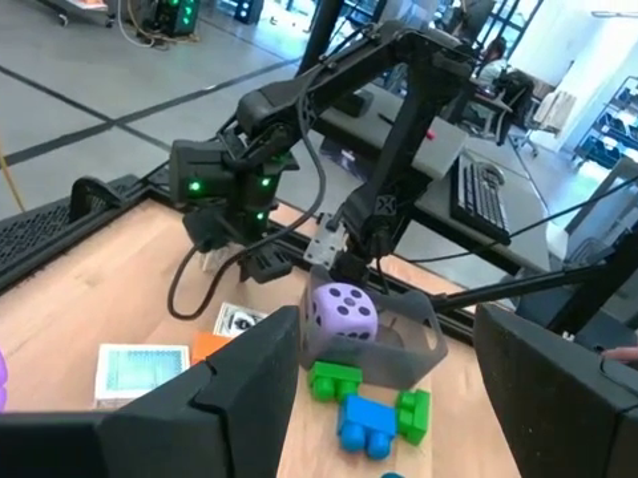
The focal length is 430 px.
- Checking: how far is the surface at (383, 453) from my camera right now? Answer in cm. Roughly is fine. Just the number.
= 48
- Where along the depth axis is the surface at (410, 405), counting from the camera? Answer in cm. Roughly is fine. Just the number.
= 54
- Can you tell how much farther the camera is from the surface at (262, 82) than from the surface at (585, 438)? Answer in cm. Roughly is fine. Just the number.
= 445
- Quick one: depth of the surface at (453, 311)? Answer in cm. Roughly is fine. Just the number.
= 76
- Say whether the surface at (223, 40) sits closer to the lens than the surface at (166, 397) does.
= No
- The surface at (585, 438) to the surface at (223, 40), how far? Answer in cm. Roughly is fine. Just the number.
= 583
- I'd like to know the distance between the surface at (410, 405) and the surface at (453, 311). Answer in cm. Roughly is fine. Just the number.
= 26
